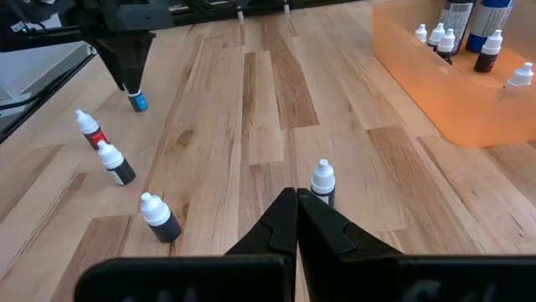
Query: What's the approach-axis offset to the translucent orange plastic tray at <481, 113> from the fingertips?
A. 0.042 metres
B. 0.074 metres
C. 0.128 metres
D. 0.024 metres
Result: C.
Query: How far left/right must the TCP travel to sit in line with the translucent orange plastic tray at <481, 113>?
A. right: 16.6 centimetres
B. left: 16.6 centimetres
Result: A.
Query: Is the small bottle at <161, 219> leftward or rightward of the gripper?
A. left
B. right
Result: A.
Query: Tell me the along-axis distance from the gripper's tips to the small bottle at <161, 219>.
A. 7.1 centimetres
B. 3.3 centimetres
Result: A.
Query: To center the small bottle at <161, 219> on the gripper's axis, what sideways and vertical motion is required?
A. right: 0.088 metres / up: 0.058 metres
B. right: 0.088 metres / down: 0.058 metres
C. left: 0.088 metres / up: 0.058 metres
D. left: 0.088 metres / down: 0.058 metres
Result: D.
